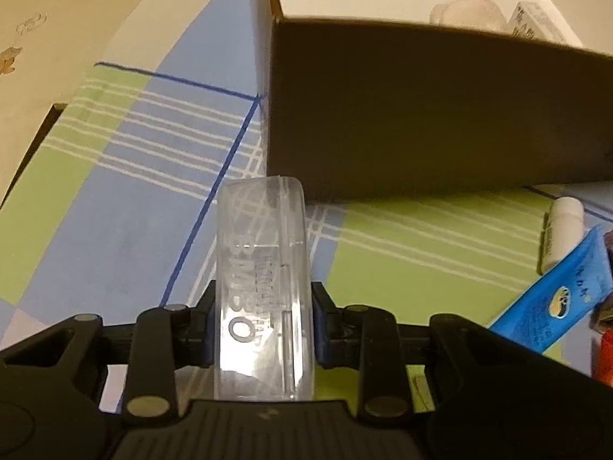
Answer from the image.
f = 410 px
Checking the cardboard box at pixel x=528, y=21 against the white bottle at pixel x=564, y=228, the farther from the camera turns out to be the cardboard box.
